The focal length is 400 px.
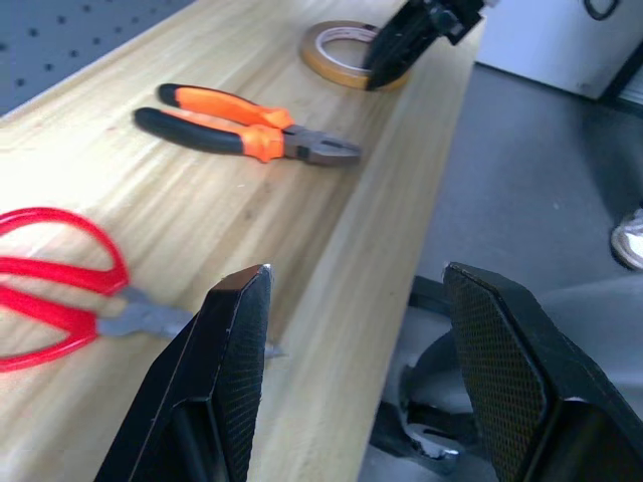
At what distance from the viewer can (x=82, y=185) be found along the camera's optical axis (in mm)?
240

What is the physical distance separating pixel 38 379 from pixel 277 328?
0.346 ft

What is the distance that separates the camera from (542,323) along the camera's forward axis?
0.070 m

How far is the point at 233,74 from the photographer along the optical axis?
0.332 meters

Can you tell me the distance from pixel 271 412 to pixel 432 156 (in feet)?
0.709

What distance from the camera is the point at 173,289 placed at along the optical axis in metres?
0.203

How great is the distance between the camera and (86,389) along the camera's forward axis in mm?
168

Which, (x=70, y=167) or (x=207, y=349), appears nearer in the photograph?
(x=207, y=349)

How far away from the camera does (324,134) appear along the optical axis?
0.273 m

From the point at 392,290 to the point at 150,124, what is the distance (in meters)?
0.193

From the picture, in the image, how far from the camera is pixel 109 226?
0.732ft

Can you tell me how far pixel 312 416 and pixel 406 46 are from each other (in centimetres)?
28.6

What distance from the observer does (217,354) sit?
0.067m

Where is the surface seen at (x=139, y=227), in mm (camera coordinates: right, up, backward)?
(-103, 9, -225)

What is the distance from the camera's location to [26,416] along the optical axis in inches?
6.30

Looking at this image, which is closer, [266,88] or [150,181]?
[150,181]

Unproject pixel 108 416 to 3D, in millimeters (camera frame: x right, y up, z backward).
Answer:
(-88, -72, -163)

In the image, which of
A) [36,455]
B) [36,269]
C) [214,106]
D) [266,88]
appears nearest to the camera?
[36,455]

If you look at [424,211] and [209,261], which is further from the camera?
[424,211]

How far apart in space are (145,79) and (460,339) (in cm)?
31.8

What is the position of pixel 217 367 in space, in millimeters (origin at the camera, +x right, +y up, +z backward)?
(-17, -20, -65)

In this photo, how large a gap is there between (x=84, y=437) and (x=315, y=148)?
19.9 cm

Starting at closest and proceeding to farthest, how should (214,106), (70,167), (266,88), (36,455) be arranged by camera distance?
(36,455), (70,167), (214,106), (266,88)
